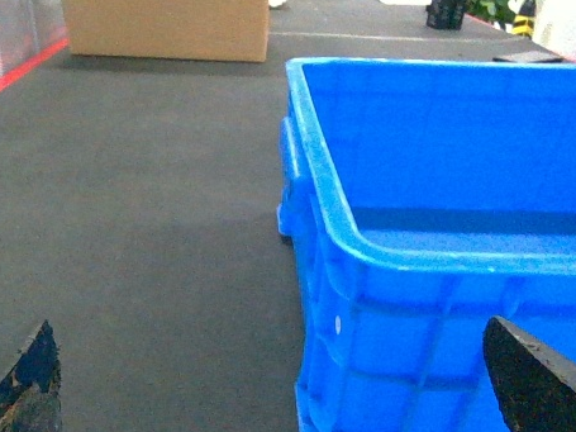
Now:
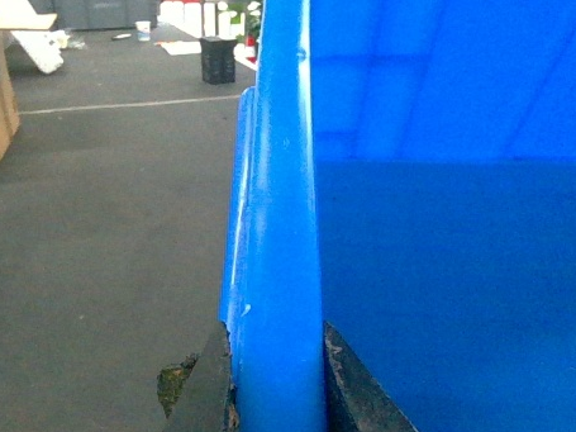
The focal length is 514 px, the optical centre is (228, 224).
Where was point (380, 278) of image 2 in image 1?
out of view
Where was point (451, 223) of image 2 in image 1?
out of view
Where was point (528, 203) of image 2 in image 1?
out of view
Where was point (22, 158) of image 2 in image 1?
[280, 63]
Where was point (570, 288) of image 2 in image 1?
out of view
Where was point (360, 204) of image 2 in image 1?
out of view
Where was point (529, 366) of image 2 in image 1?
out of view
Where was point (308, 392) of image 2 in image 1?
moved
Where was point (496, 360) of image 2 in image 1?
out of view
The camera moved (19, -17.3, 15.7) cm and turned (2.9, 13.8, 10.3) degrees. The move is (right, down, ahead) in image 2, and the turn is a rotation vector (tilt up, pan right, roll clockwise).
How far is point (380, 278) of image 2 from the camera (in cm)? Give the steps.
In image 1: out of view, so can't triangulate
Depth ~ 27.7 cm
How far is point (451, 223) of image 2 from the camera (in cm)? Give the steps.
In image 1: out of view, so can't triangulate
Depth ~ 29.1 cm
